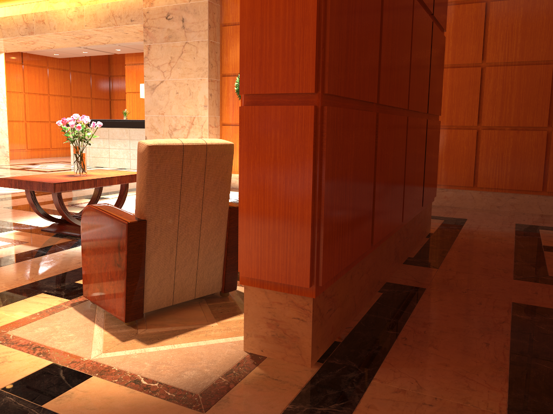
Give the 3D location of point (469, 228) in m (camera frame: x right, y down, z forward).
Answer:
(2.04, 0.43, 5.06)

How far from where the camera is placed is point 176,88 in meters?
7.94

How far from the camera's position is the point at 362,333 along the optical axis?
243cm

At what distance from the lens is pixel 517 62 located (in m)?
5.97

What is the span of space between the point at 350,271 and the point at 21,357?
5.23 ft

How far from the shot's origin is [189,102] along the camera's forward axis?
25.8 ft

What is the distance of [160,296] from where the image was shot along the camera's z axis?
2.55 meters

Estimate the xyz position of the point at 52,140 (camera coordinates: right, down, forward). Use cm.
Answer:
(-676, -142, 1445)

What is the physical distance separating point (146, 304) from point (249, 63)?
136cm

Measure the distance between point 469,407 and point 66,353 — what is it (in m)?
1.72

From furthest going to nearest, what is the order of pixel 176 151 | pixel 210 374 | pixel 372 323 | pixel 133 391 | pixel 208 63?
pixel 208 63 > pixel 372 323 > pixel 176 151 > pixel 210 374 > pixel 133 391

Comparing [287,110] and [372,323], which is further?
[372,323]

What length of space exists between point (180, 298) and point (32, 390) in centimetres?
91

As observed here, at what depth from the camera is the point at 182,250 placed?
8.46ft

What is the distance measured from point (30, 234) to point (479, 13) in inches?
228

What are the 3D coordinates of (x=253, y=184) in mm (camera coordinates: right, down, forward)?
(-101, -16, 2058)

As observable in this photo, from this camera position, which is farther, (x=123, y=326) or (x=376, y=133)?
(x=376, y=133)

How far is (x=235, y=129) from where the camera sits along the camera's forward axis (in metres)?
7.88

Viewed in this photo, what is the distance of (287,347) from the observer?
6.93ft

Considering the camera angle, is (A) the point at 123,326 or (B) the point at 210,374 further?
(A) the point at 123,326

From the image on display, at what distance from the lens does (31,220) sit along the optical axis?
16.7ft

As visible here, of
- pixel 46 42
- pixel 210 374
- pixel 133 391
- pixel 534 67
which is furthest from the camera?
pixel 46 42

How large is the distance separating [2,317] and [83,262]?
480 mm
